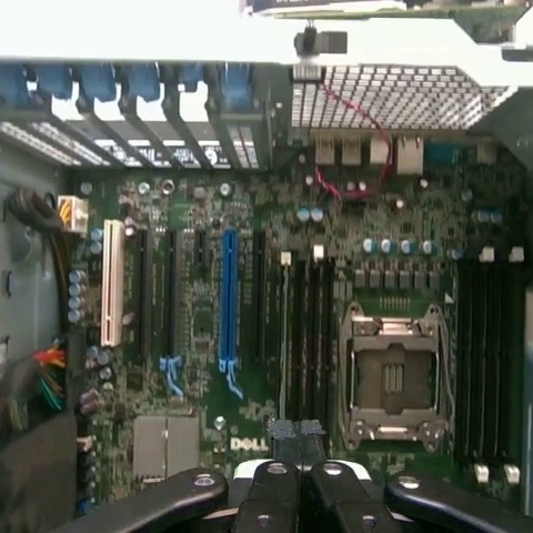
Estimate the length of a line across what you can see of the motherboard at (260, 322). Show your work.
Physical span ≈ 29.8 cm
Edge pixels: (86, 336), (505, 303)
Apparent span = √((505 - 86)² + (336 - 303)²) = 420 px
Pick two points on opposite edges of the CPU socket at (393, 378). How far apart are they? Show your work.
Physical span ≈ 8.5 cm
Edge pixels: (393, 319), (393, 440)
Apparent span = 440 - 319 = 121 px
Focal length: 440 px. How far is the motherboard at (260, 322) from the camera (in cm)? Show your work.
Depth = focal length × physical span / apparent span = 440 × 29.8 / 420 = 31.2 cm
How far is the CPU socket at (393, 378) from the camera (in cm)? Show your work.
Depth = focal length × physical span / apparent span = 440 × 8.5 / 121 = 30.9 cm
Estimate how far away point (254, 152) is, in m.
0.266
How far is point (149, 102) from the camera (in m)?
0.204
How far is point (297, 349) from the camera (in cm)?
30.9
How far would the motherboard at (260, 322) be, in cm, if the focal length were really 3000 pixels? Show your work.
Depth = focal length × physical span / apparent span = 3000 × 29.8 / 420 = 212.9 cm
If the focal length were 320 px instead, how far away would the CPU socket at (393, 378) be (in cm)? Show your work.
Depth = focal length × physical span / apparent span = 320 × 8.5 / 121 = 22.5 cm
